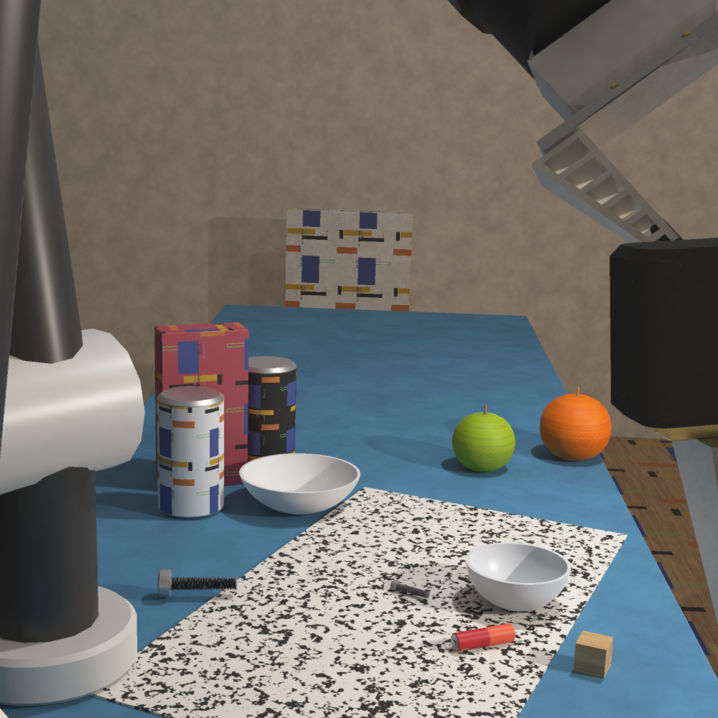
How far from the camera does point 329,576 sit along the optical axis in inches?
40.00

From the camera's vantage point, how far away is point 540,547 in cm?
100.5

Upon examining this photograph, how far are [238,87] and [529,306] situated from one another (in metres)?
1.283

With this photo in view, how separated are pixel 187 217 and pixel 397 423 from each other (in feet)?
9.114

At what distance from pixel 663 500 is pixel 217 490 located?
8.751 feet

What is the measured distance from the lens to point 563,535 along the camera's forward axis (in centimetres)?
112.8

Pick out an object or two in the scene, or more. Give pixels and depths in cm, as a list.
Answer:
- bowl (299,479): 122.7 cm

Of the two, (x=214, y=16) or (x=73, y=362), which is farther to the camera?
(x=214, y=16)

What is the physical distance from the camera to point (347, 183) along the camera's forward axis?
4.059m

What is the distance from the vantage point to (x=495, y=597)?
944 millimetres

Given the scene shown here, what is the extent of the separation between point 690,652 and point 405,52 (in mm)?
3301

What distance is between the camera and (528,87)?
394.6 cm

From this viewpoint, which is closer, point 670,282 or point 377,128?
point 670,282

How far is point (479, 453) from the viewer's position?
1281 mm

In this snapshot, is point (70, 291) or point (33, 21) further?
point (70, 291)

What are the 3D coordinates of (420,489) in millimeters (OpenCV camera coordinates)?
(67, 141, 1250)

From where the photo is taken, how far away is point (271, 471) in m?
1.223

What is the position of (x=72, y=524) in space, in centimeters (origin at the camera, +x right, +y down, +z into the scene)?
(-20.0, 11.5, 80.2)
